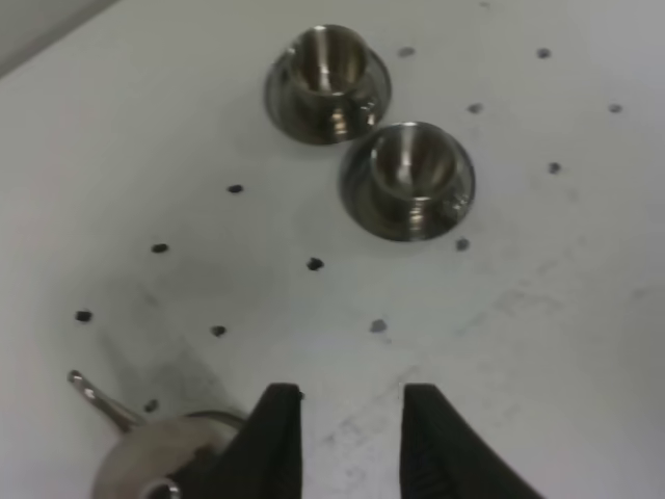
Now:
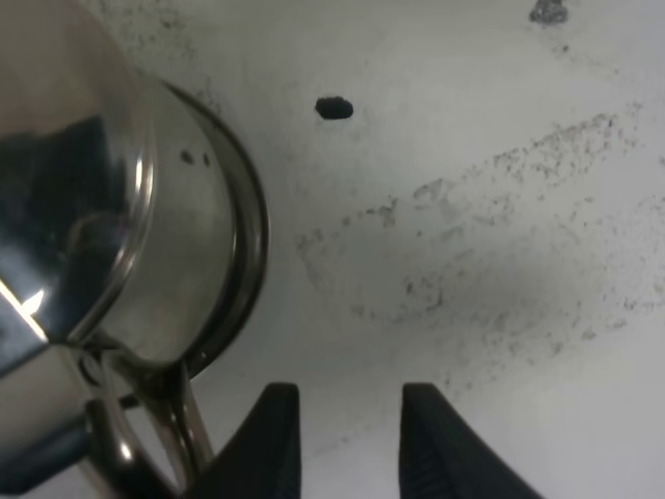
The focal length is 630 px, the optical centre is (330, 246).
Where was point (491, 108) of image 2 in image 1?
[365, 377]
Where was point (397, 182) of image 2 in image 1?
[332, 424]
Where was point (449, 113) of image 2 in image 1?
[347, 385]
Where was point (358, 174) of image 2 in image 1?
[314, 425]
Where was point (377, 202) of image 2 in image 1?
[326, 436]
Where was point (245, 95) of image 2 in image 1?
[254, 402]
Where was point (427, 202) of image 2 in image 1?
[348, 430]
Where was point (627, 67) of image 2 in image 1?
[419, 342]
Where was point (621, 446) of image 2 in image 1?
out of view
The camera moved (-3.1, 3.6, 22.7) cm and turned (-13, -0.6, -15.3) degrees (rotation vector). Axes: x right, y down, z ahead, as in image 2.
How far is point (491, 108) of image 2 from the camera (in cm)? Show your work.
Match in image 1: (365, 377)
Lens distortion: small
With the camera's turn undone = (365, 377) rotated by (13, 0.6, 15.3) degrees = (354, 239)
Parallax in x = 354 − 491 = -137 px
Pixels from centre = 354 − 330 = 24 px
Depth = (focal length × move right − pixels from centre × move ahead) / parallax = (630 × (-3.1) − 24 × 22.7) / (-137) = (-1953 − 544.8) / (-137) = -2497.8 / (-137) = 18.2 cm
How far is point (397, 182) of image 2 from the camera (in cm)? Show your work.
Match in image 1: (332, 424)
Lens distortion: small
With the camera's turn undone = (332, 424) rotated by (13, 0.6, 15.3) degrees = (312, 274)
Parallax in y = 274 − 182 = 92 px
Pixels from centre = 274 − 246 = 28 px
Depth = (focal length × move down − pixels from centre × move ahead) / parallax = (630 × 3.6 − 28 × 22.7) / 92 = (2268 − 635.6) / 92 = 1632.4 / 92 = 17.7 cm
